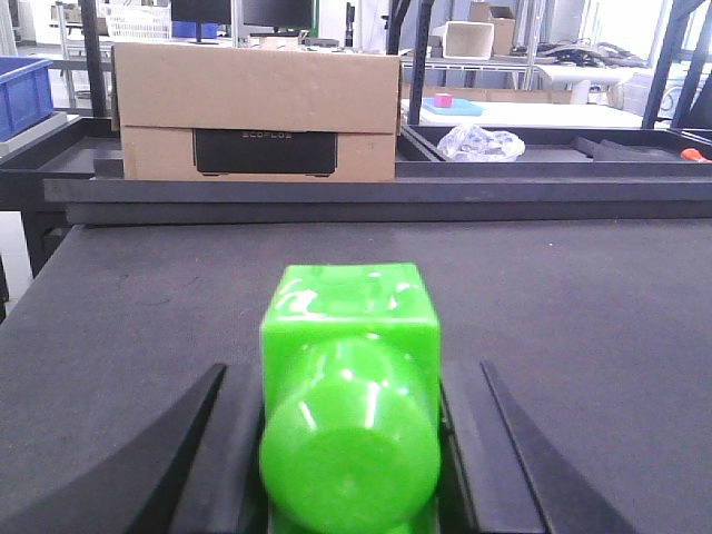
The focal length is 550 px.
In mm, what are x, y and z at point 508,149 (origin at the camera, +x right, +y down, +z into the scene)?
(521, -294, 1739)

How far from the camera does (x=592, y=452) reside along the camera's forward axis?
19.35 inches

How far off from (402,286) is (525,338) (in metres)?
0.60

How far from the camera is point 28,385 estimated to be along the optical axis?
0.54m

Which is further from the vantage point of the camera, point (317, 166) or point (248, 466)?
point (317, 166)

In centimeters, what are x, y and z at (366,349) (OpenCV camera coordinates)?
(0.4, 1.8, 9.1)

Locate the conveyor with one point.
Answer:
[579,313]

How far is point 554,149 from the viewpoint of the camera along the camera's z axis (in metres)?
1.93

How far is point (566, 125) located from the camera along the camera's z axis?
219.2cm

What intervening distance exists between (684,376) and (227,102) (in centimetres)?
72.3

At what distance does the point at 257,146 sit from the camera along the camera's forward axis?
0.91m

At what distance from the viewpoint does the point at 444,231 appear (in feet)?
3.14

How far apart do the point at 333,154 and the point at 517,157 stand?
993 mm

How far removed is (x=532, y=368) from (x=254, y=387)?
560 mm

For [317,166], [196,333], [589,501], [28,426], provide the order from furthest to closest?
[317,166]
[196,333]
[28,426]
[589,501]

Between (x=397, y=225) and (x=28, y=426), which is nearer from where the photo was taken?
(x=28, y=426)

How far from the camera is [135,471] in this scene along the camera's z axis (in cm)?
7.7

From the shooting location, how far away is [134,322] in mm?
646
